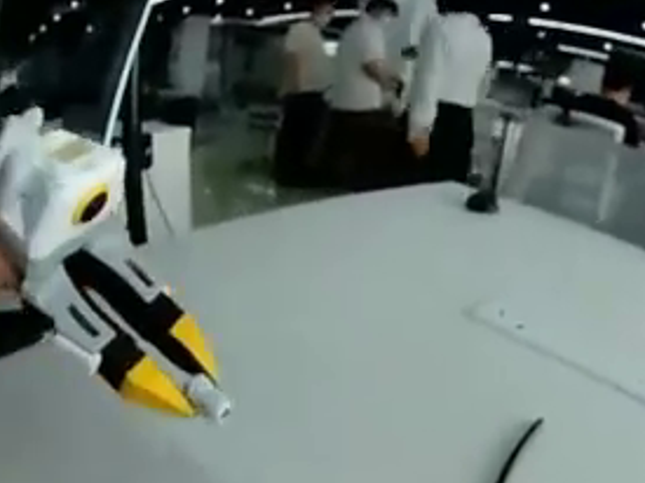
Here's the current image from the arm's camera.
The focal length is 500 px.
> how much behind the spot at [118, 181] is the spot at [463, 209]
73 cm
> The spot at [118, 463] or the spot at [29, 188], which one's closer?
the spot at [29, 188]
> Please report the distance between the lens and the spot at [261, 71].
559 cm
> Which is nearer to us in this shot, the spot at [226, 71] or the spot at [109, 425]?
the spot at [109, 425]
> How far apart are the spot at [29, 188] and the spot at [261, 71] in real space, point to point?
573 cm
